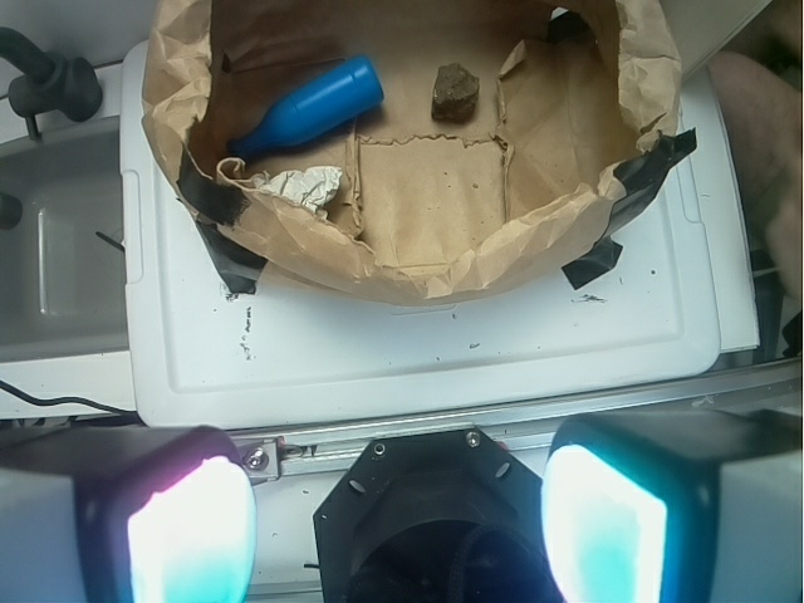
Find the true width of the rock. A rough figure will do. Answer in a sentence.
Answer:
It measures about 31 millimetres.
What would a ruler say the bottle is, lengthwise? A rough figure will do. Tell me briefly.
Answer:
110 millimetres.
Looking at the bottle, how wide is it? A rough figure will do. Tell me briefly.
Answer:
Something like 33 millimetres.
